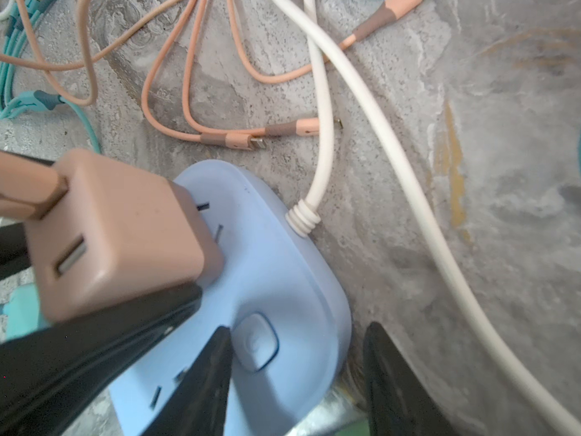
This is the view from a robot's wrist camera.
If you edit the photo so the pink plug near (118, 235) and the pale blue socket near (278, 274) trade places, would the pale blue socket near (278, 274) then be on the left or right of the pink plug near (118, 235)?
Left.
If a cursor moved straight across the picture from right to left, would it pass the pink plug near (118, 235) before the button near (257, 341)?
No.
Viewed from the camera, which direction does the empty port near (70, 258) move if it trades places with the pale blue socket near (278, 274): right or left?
Right.
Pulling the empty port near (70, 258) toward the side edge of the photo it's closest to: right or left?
Left.
